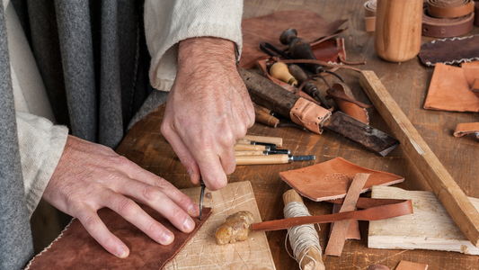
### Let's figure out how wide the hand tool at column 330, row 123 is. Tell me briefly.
Looks like 1.3 inches.

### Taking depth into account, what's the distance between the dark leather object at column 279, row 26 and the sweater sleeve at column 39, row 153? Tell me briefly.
Best guess: 22.4 inches.

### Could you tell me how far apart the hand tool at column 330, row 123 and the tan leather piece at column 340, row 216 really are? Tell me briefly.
Around 7.2 inches.

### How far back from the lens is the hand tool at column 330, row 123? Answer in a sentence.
It's about 30.1 inches away.

